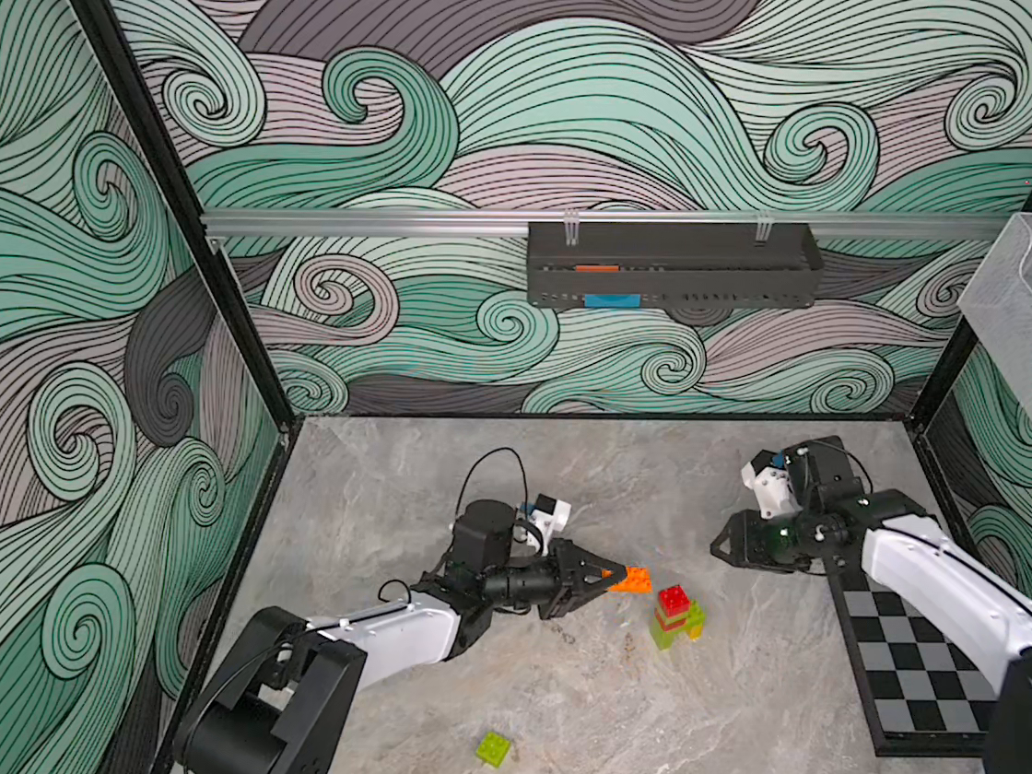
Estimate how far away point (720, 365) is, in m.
1.196
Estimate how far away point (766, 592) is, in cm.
100.5
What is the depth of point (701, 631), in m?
0.957
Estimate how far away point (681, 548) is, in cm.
106.6
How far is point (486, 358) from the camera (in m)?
1.181
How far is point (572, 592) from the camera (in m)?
0.777
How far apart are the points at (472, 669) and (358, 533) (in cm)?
30.1
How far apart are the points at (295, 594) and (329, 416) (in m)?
0.391
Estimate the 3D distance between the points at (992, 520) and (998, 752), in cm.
71.3
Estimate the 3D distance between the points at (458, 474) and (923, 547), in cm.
77.8
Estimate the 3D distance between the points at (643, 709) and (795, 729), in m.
0.198
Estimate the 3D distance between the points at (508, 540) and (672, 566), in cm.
39.0
